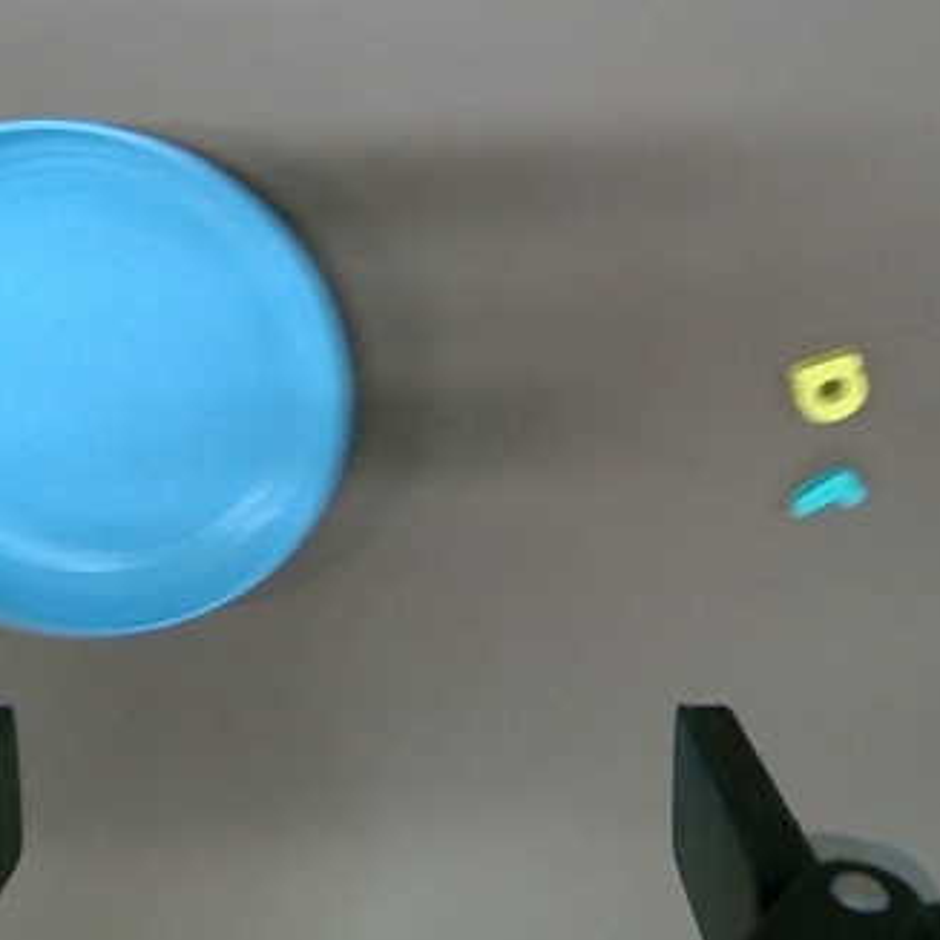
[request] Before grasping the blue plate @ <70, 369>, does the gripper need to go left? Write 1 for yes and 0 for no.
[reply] 1
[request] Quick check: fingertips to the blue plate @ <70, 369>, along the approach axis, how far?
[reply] 256 millimetres
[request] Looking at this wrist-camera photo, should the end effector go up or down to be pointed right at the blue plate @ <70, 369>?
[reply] up
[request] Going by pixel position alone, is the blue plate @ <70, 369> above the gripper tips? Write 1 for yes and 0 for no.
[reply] 1
